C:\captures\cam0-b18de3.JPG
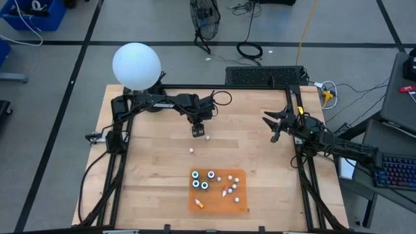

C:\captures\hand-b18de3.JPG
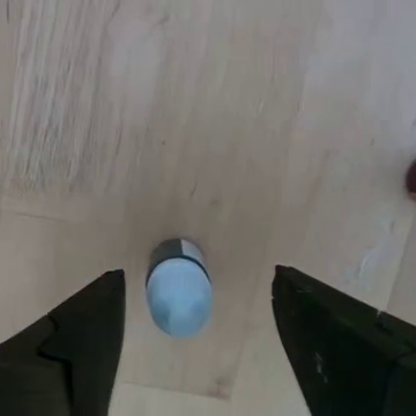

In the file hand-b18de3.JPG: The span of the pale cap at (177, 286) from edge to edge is 1.6 centimetres.
